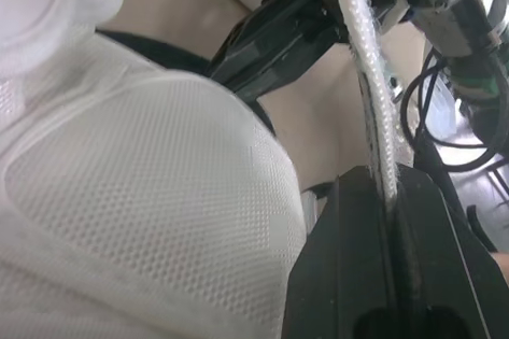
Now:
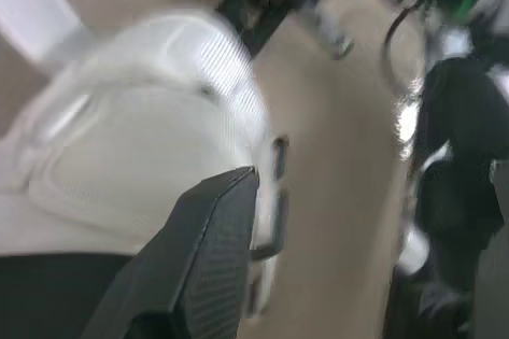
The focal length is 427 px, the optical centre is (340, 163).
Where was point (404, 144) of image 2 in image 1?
hidden
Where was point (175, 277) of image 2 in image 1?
on the gripper
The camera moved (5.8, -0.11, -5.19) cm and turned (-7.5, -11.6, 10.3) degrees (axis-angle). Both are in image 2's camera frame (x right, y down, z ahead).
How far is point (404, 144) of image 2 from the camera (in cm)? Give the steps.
In image 1: hidden, so can't triangulate
Depth by eye ~ 38.2 cm
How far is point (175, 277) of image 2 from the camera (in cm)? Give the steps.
In image 1: it moves with the camera, so can't triangulate
Depth by eye ~ 6.2 cm
